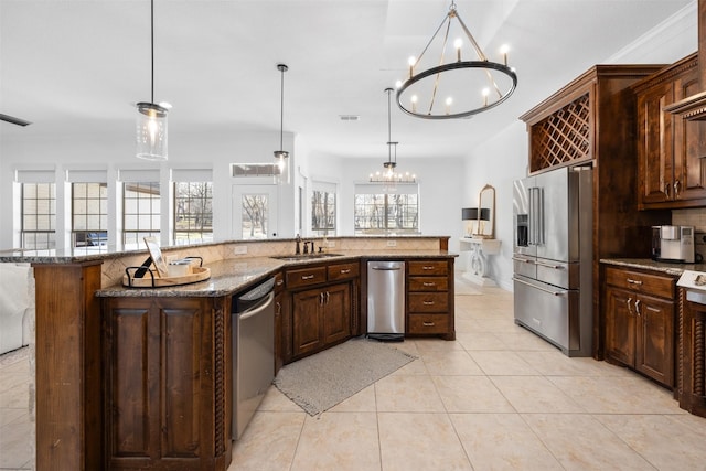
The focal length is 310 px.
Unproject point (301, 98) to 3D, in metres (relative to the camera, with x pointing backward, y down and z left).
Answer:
(-4.42, -1.95, 0.73)

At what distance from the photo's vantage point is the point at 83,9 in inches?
103

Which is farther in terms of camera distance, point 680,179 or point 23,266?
point 23,266

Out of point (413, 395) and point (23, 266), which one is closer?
point (413, 395)

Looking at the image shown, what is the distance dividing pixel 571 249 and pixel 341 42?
2972mm

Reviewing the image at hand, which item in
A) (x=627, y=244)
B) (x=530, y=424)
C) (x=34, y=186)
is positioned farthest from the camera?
(x=34, y=186)

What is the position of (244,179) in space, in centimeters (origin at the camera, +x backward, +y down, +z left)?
(-597, -108, 209)

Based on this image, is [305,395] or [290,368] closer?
[305,395]

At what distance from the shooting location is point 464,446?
175cm

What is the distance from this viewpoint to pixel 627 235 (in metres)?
2.85

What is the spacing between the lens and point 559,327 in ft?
9.93

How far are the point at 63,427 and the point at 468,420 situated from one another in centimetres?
218

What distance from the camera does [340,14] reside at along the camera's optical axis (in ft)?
8.70

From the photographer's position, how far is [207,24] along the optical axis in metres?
2.80

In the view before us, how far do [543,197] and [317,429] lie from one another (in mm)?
3017

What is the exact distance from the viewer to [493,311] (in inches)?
175

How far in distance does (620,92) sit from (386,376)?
3.30 meters

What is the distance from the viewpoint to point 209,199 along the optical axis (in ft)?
20.1

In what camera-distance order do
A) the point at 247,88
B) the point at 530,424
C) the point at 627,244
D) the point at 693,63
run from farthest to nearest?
the point at 247,88, the point at 627,244, the point at 693,63, the point at 530,424

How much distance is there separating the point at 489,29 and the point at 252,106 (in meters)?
3.31

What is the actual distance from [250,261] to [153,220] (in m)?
4.54

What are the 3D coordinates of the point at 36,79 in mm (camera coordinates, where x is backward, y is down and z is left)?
(-3855, -1937, 3935)

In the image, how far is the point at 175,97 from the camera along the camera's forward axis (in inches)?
172
